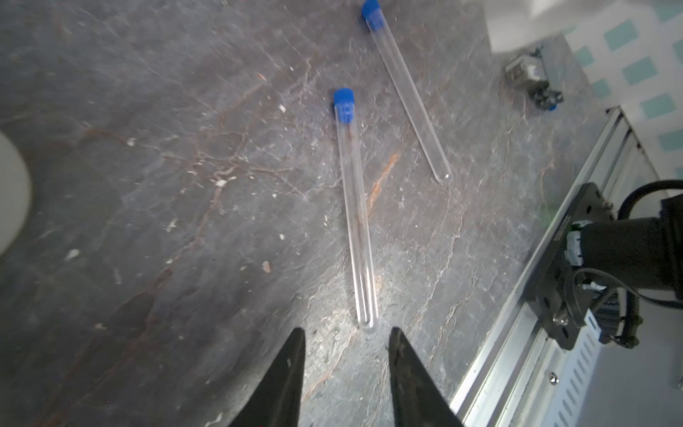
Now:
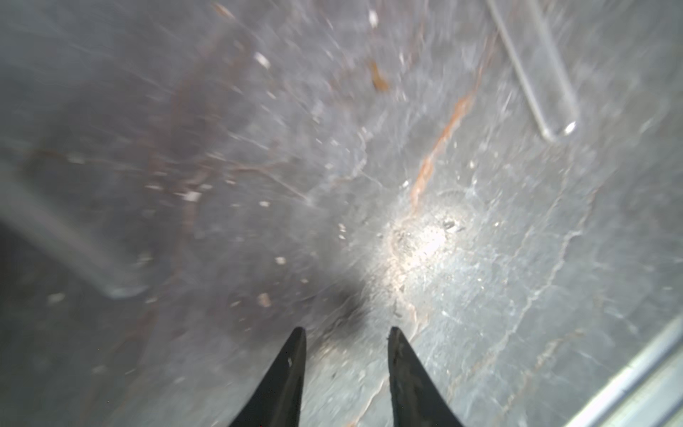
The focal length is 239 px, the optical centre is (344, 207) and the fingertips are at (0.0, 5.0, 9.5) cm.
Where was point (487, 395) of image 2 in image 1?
[419, 347]
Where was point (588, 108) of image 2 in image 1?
[454, 168]
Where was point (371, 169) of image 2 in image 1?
[345, 183]
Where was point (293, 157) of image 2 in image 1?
[296, 168]
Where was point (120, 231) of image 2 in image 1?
[156, 202]
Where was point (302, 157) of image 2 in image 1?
[303, 169]
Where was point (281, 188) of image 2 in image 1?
[287, 186]
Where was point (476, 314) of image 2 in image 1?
[408, 284]
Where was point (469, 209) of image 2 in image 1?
[401, 215]
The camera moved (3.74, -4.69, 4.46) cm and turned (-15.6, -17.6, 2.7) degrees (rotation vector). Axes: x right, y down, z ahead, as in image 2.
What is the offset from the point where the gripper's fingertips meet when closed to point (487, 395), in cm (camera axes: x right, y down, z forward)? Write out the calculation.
Match in image 1: (419, 347)
Lens distortion: small
With the camera's turn undone = (419, 347) rotated by (15.6, 17.6, -2.7) degrees = (502, 278)
Shift in y = 278 - 395 = -117 px
Pixels from centre = 278 - 207 = 71 px
Depth = (focal length * move down - pixels from centre * move ahead) / shift = (239 * (-4.69) - 71 * 4.46) / (-117) = (-1120.91 - 316.66) / (-117) = -1437.57 / (-117) = 12.3 cm
Right of the camera ~ 7.4 cm
Down from the camera ~ 9.1 cm
From the fingertips = (right, down, depth) - fingertips = (7.4, 9.1, 12.3) - (0.0, 5.0, 9.5) = (7.4, 4.1, 2.8) cm
Between the fingers? no
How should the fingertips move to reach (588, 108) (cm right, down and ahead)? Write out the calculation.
Match in image 1: (454, 168)
Lens distortion: small
With the camera's turn undone = (454, 168) rotated by (15.6, 17.6, -2.7) degrees = (577, 67)
Shift in y = 67 - 108 = -41 px
Pixels from centre = 67 - 207 = -140 px
Depth = (focal length * move down - pixels from centre * move ahead) / shift = (239 * (-4.69) - (-140) * 4.46) / (-41) = (-1120.91 - (-624.4)) / (-41) = -496.51 / (-41) = 12.1 cm
Right of the camera ~ 12.4 cm
Down from the camera ~ -4.7 cm
From the fingertips = (right, down, depth) - fingertips = (12.4, -4.7, 12.1) - (0.0, 5.0, 9.5) = (12.4, -9.7, 2.6) cm
Between the fingers? no
